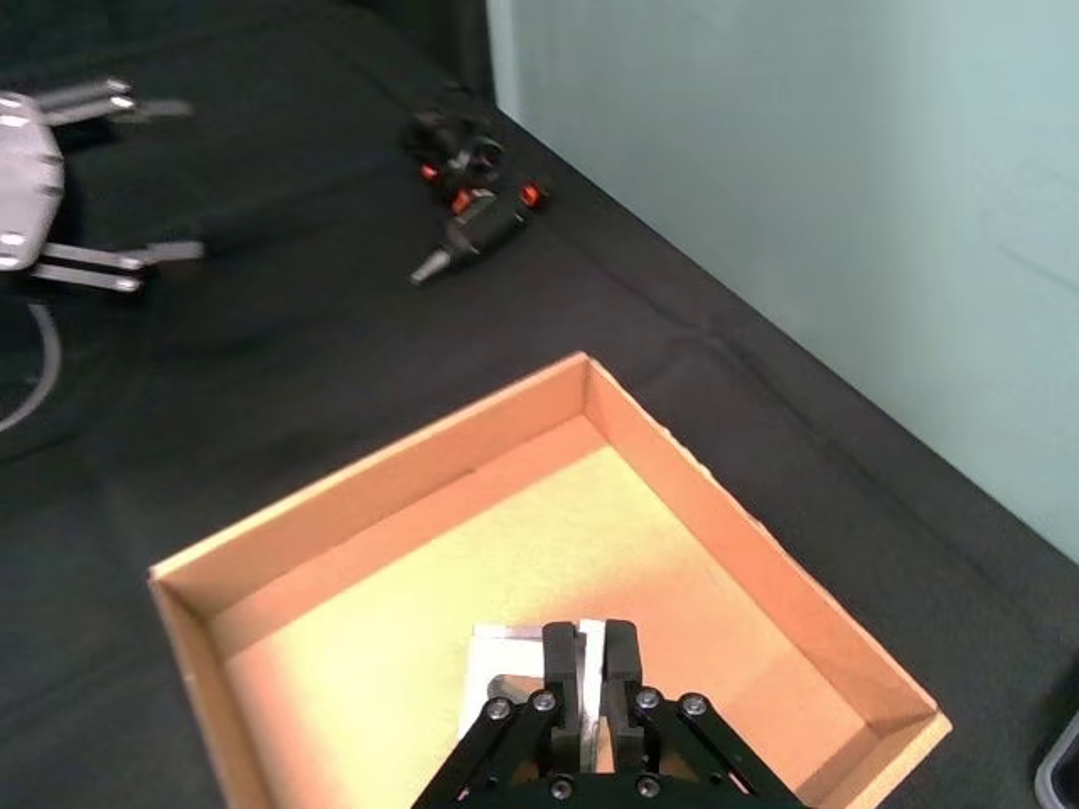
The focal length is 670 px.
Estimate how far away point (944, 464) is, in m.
0.322
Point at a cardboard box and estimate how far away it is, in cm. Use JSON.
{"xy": [545, 504], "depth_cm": 30.7}
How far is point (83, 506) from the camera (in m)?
0.300
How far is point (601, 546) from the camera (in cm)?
29.4
